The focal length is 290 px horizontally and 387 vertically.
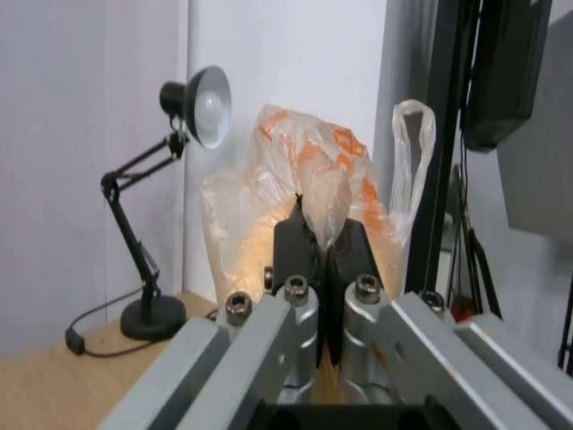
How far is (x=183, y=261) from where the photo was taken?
2.937 feet

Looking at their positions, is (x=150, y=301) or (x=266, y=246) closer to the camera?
(x=266, y=246)

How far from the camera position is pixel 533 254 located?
2.151m

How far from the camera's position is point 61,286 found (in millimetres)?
926

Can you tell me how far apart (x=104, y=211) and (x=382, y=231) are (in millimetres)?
1144

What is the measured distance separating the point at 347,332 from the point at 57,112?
1.080 metres

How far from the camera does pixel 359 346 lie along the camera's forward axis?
9.1 centimetres

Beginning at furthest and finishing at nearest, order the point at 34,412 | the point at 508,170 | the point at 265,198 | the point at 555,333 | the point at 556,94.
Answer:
the point at 555,333 → the point at 508,170 → the point at 556,94 → the point at 34,412 → the point at 265,198

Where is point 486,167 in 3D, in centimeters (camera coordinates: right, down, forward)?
(155.8, -26.7, 226.5)

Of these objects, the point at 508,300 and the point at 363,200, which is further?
the point at 508,300

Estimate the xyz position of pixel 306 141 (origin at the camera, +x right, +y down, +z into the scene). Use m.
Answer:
(0.009, -0.026, 0.139)

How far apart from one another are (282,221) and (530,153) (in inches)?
64.37

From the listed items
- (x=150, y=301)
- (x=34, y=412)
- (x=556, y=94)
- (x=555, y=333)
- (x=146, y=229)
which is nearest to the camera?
(x=34, y=412)

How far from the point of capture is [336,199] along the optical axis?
116mm

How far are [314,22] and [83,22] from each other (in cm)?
78.2

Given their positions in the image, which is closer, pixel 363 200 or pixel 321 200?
pixel 321 200

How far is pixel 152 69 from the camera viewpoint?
86.7cm

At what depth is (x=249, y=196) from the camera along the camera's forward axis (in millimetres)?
141

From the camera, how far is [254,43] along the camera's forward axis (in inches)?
27.76

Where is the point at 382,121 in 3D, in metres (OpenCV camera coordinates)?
(0.197, -0.142, 0.601)

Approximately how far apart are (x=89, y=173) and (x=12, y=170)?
0.226 meters

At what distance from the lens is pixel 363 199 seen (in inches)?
5.43

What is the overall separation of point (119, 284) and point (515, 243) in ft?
8.624
